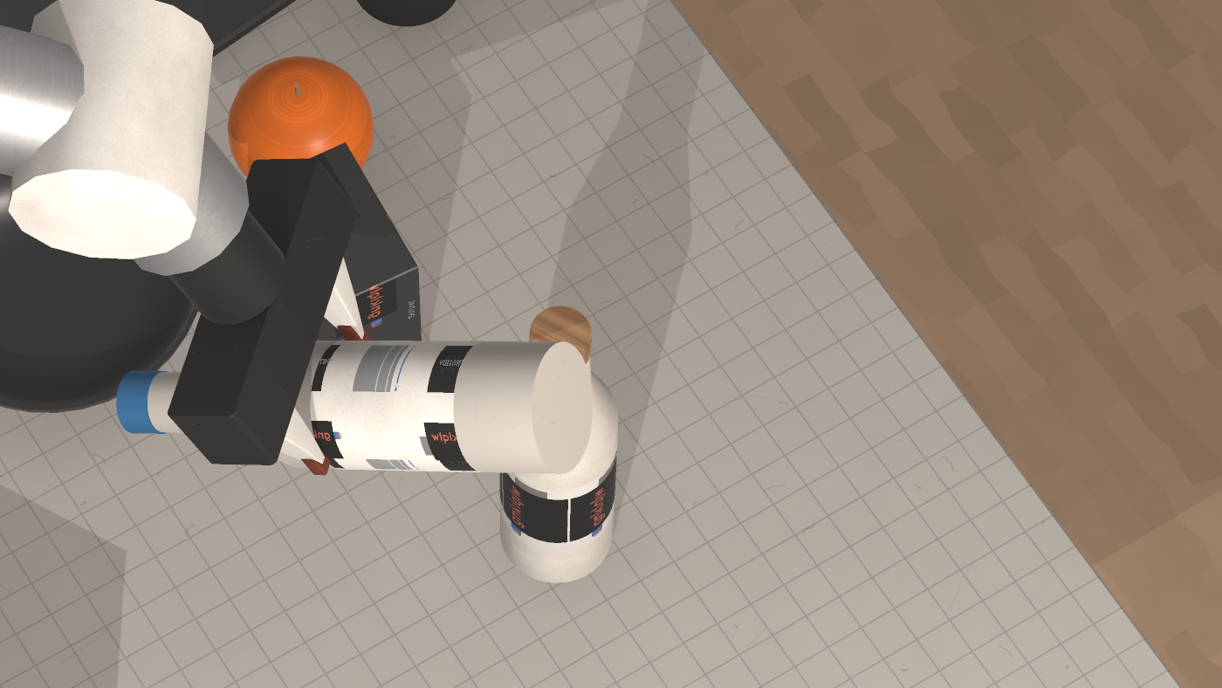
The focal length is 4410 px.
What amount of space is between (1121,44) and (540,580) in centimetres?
104.1

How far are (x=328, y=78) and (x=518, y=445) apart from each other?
0.462 metres

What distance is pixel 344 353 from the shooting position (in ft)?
6.658

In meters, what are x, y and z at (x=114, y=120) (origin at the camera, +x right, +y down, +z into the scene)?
(-0.206, -0.093, 1.834)

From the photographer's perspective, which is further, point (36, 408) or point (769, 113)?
point (769, 113)

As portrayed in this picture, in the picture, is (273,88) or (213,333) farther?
(273,88)

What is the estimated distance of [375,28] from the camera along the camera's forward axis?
2.482 meters

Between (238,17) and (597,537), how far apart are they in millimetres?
388

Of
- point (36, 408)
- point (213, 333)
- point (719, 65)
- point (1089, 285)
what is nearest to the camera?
point (213, 333)

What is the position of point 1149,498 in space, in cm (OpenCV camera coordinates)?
(37.3, 10.7, 305.6)

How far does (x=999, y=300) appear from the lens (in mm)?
3124

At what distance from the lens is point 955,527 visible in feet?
7.704

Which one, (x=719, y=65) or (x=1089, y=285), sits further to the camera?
(x=1089, y=285)

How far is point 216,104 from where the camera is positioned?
2.457 m

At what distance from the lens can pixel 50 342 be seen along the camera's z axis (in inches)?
93.83

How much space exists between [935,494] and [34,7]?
1.891 feet

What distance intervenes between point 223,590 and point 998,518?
0.414m

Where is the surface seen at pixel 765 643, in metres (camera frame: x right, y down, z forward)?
(0.081, 0.157, 2.316)

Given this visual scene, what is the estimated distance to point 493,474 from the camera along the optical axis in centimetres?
235.7

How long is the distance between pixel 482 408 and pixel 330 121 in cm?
43.0

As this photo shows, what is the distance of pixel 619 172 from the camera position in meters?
2.443

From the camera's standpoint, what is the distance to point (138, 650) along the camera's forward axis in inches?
90.84

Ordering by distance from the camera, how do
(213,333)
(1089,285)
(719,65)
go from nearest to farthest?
(213,333) < (719,65) < (1089,285)
